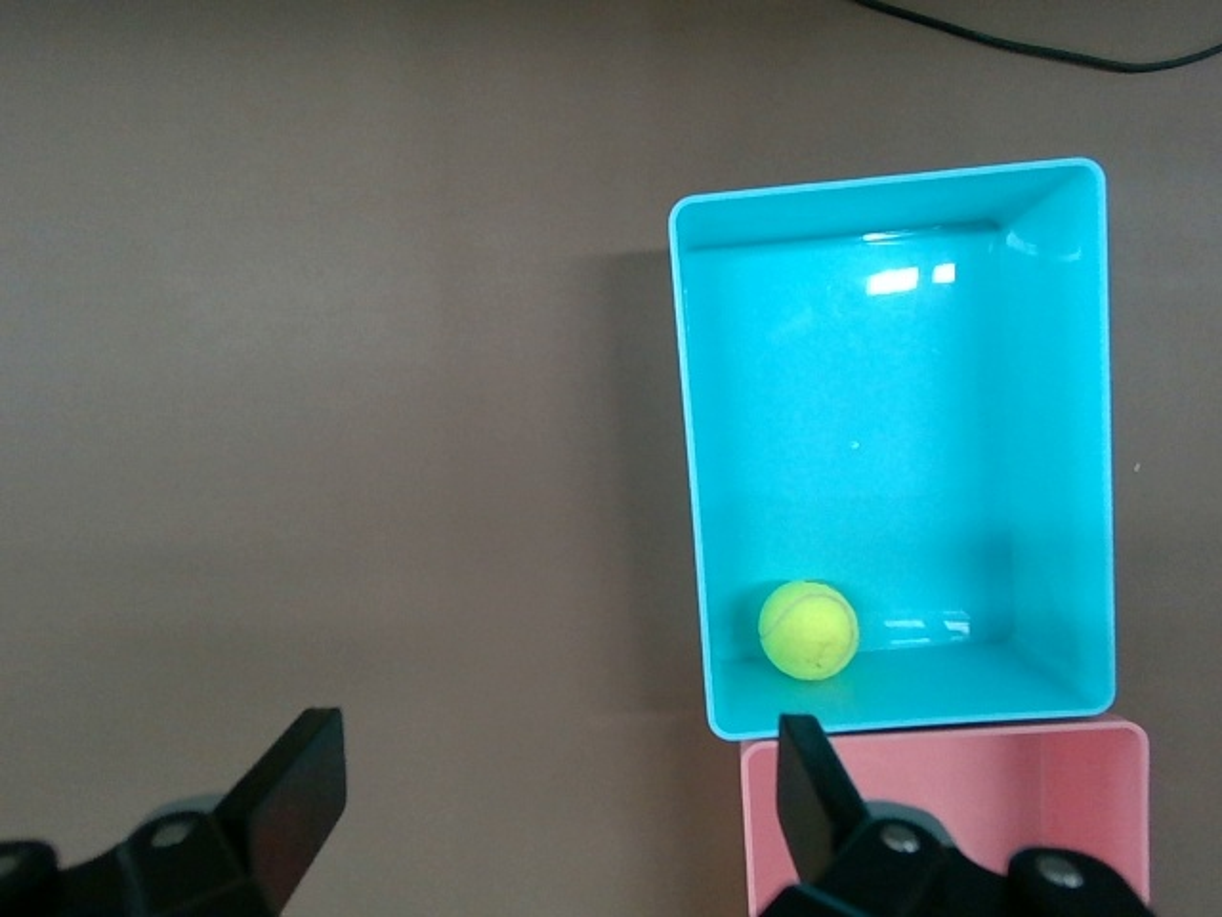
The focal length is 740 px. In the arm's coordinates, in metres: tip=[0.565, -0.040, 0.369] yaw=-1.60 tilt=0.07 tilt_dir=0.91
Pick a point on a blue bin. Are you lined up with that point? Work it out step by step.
Blue bin: at (892, 339)
Going straight down, the gripper lands at: (624, 505)
Offset right in the picture: about 0.188 m
Offset up in the picture: about 0.117 m
Picture right, in the arm's axes = (cos(yaw), sin(yaw)) = (cos(-1.60), sin(-1.60)) = (-0.029, -1.000)
Picture up, in the arm's axes = (-sin(yaw), cos(yaw)) = (1.000, -0.029)
Move = offset right * picture right + offset up * picture up = 0.188 * (-0.029, -1.000) + 0.117 * (1.000, -0.029) = (0.112, -0.191) m
Goal = tip + move = (0.565, -0.040) + (0.112, -0.191) = (0.677, -0.231) m
Length of the move = sqrt(0.112^2 + (-0.191)^2) = 0.221 m
Lined up (within 0.02 m)? 0.221 >= 0.02, so no
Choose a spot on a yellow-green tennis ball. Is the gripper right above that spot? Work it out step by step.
Yellow-green tennis ball: at (808, 621)
Going straight down, the gripper lands at: (624, 505)
Offset right in the picture: about 0.121 m
Offset up in the picture: about -0.070 m
Picture right, in the arm's axes = (cos(yaw), sin(yaw)) = (cos(-1.60), sin(-1.60)) = (-0.029, -1.000)
Picture up, in the arm's axes = (-sin(yaw), cos(yaw)) = (1.000, -0.029)
Move = offset right * picture right + offset up * picture up = 0.121 * (-0.029, -1.000) + (-0.070) * (1.000, -0.029) = (-0.074, -0.119) m
Goal = tip + move = (0.565, -0.040) + (-0.074, -0.119) = (0.491, -0.159) m
Length of the move = sqrt((-0.074)^2 + (-0.119)^2) = 0.140 m
Lined up (within 0.02 m)? 0.140 >= 0.02, so no
